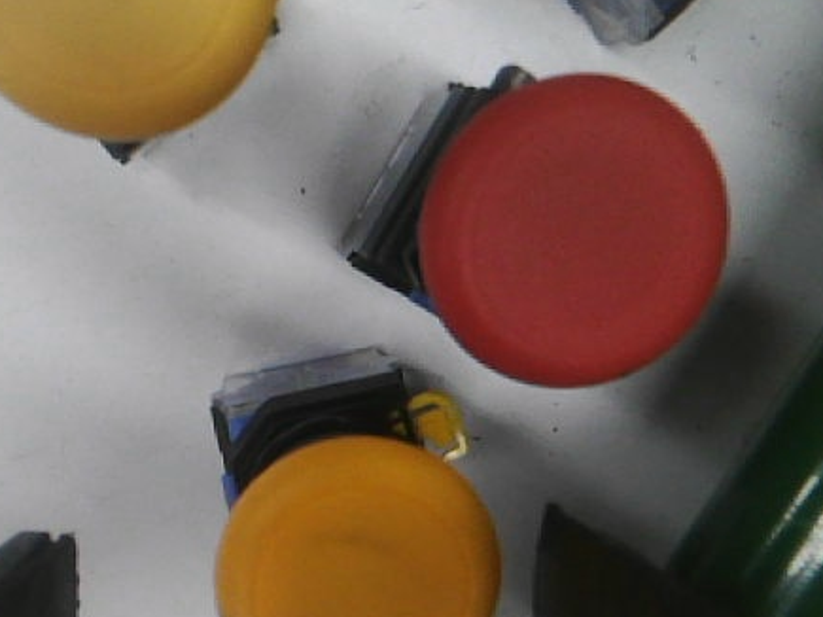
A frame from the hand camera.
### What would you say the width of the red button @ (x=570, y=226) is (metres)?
About 0.039 m, judging by the image.

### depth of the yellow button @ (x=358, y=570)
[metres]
Roughly 0.121 m from the viewpoint.

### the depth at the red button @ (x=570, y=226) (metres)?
0.113 m.

